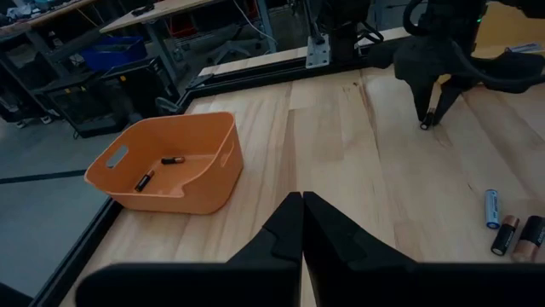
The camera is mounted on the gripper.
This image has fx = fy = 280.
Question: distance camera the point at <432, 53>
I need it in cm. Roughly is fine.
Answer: Around 30cm

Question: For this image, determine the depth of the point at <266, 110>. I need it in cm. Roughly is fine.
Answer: Around 54cm

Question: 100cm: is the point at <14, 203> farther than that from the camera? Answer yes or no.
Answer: Yes

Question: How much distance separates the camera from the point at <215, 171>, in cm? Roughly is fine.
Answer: Around 34cm

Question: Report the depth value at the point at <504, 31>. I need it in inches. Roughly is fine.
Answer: Around 18in

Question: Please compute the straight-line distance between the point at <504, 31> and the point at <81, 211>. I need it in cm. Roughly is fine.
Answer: Around 228cm

